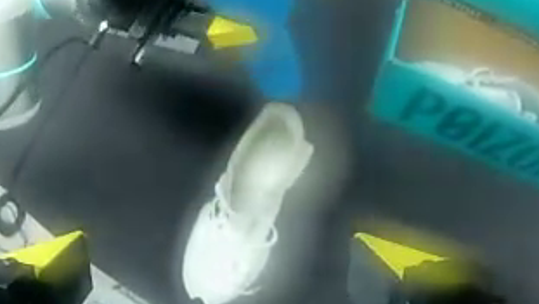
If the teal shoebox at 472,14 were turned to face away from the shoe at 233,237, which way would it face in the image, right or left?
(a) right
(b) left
(a)
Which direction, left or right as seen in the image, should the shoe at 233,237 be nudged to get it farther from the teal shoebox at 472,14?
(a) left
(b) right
(a)
